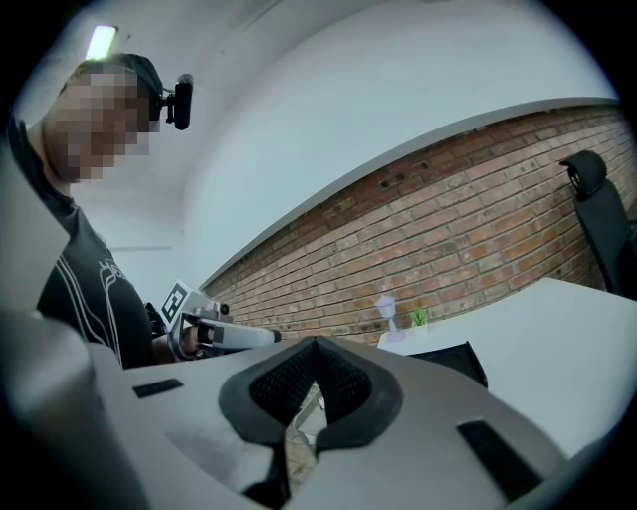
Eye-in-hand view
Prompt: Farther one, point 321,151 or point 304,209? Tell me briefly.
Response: point 304,209

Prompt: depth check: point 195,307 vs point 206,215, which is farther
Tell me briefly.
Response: Point 206,215 lies farther out.

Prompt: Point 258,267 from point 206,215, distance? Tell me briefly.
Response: 82.8 cm or so.

